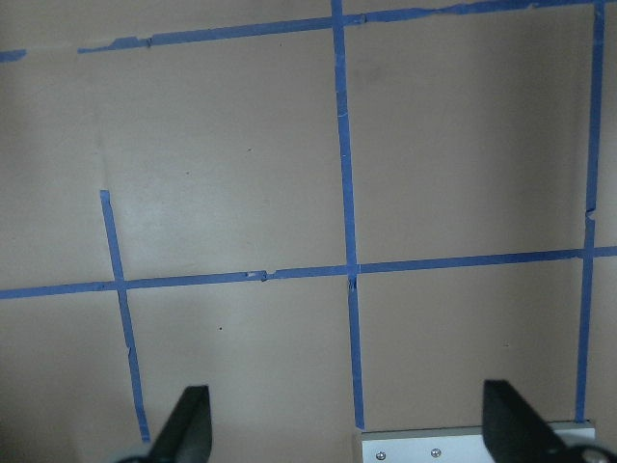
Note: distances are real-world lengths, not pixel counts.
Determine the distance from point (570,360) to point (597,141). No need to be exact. 23cm
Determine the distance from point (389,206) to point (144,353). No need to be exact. 31cm
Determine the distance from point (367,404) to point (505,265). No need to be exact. 21cm
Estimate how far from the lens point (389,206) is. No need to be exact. 45cm
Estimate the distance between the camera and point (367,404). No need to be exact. 50cm
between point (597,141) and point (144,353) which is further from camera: Point (144,353)
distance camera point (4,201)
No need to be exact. 46cm
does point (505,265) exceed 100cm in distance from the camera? No
